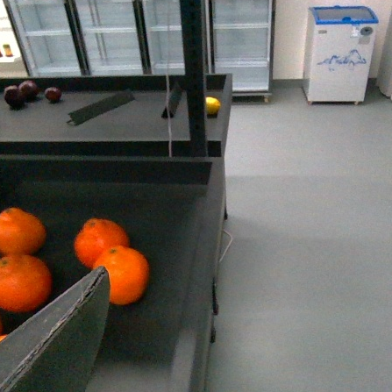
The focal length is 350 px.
Which is nearer to us in this shot, pixel [205, 144] or pixel [70, 337]?
Answer:
Pixel [70, 337]
Straight-line distance, pixel [70, 337] to pixel [194, 29], in cm? No need to be exact.
Answer:
Around 82 cm
Find which of pixel [44, 332] and pixel [194, 29] lies farther from the camera.
Answer:
Pixel [194, 29]
please estimate depth for pixel [101, 249]
(in cm) No need to be exact.
Answer:
Around 63 cm
What distance separates pixel [55, 375] from the camera, in cm? No need to be exact.
Answer:
Around 8 cm
What is the distance between pixel [205, 144] and pixel [44, 332], measured point to point, in cm? No need to be exact.
Answer:
Around 84 cm
How far back from the lens is pixel [92, 243], in cm? No need to be exact.
Answer:
Around 64 cm
